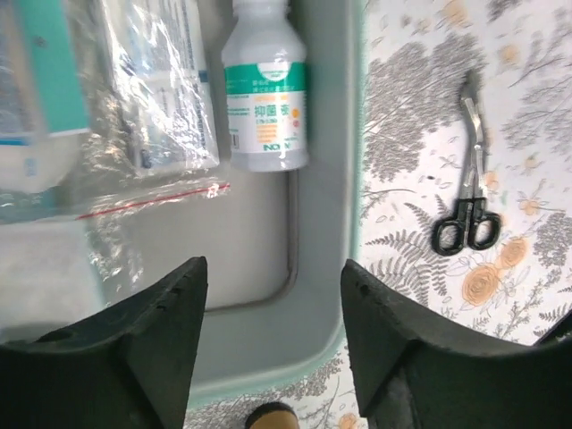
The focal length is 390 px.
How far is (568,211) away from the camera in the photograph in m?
0.355

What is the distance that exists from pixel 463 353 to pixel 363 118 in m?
0.140

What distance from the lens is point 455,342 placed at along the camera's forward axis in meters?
0.070

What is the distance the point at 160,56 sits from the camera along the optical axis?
0.667ft

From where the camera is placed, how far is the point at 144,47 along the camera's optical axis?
19.8 cm

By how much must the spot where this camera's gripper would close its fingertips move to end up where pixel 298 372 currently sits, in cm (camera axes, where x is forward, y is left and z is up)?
(6.3, -1.2, -6.7)

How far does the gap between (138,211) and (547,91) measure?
323mm

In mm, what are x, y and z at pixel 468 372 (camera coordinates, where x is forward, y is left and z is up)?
(49, -24, -20)

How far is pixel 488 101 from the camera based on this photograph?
296 millimetres

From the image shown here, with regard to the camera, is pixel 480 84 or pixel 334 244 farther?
pixel 480 84

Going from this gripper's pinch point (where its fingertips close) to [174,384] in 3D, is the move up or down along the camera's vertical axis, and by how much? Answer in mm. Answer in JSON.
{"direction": "down", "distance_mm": 26}

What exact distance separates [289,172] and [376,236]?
9.3 cm

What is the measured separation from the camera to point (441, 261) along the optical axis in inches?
12.88

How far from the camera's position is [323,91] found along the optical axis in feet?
0.642

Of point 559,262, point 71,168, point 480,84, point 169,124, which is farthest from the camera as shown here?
point 559,262

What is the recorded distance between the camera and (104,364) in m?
0.062

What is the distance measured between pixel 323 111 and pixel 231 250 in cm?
11.3

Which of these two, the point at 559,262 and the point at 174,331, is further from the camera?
the point at 559,262

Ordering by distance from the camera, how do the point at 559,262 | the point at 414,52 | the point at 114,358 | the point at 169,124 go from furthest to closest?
the point at 559,262
the point at 414,52
the point at 169,124
the point at 114,358

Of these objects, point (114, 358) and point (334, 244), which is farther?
point (334, 244)

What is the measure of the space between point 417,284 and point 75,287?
0.257 metres

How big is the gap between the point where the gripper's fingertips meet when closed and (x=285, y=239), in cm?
12.0

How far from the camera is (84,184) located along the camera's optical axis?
202 mm

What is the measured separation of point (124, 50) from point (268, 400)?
0.275 metres

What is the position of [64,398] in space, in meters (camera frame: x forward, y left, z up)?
(0.054, 0.032, -0.027)

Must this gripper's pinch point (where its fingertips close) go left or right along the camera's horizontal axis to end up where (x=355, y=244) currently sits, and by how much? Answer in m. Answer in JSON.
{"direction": "right", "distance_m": 0.041}

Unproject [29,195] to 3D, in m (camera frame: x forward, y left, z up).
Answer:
(0.190, 0.129, 0.010)
